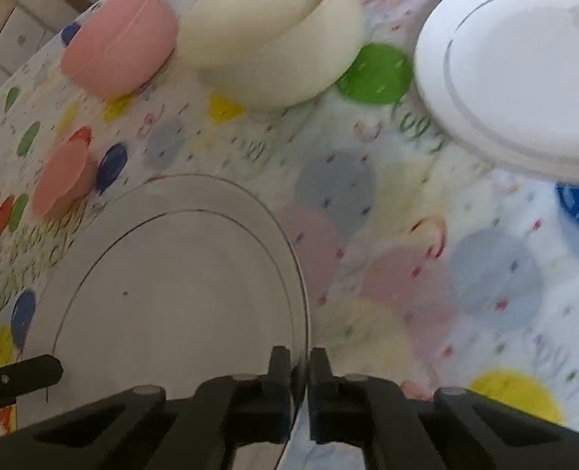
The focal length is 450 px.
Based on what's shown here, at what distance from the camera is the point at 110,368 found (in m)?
0.199

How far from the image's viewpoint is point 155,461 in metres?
0.062

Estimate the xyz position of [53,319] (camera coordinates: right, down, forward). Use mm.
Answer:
(-131, 46, 222)

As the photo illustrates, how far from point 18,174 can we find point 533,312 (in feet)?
1.640

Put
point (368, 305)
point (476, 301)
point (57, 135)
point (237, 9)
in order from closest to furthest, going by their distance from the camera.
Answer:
1. point (476, 301)
2. point (368, 305)
3. point (237, 9)
4. point (57, 135)

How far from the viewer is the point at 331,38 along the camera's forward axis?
0.724 ft

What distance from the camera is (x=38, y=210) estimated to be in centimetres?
33.6

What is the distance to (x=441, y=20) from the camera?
0.225m

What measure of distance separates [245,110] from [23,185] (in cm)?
28.8

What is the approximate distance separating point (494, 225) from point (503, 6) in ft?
0.467

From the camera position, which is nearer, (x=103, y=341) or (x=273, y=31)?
(x=103, y=341)

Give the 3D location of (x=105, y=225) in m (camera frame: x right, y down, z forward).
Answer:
(-0.097, -0.006, 0.225)

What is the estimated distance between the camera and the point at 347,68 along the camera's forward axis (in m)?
0.247

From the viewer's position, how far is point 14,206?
0.406 metres

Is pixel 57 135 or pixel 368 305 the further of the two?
pixel 57 135

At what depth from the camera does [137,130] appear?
13.18 inches

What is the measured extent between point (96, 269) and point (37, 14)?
1.313 m
